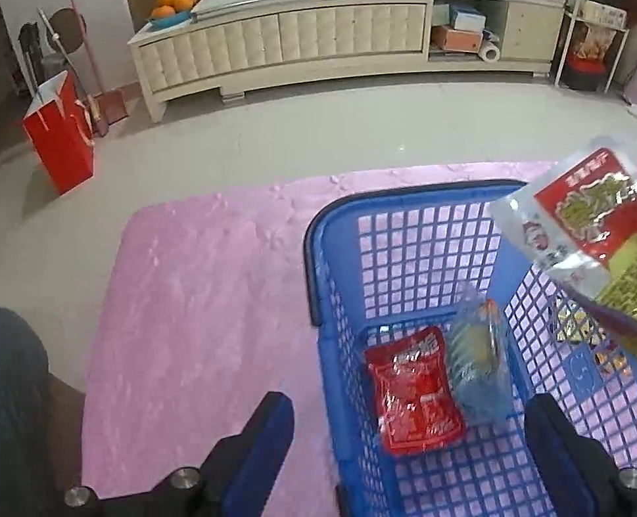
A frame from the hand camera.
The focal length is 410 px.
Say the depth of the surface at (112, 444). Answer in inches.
11.7 inches
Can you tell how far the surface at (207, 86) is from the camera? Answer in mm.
1437 millimeters
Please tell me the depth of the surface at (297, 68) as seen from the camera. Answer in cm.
141.2 centimeters
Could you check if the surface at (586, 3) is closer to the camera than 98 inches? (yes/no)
Yes
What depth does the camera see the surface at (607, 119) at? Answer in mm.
1277 millimeters
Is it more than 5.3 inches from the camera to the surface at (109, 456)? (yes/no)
Yes
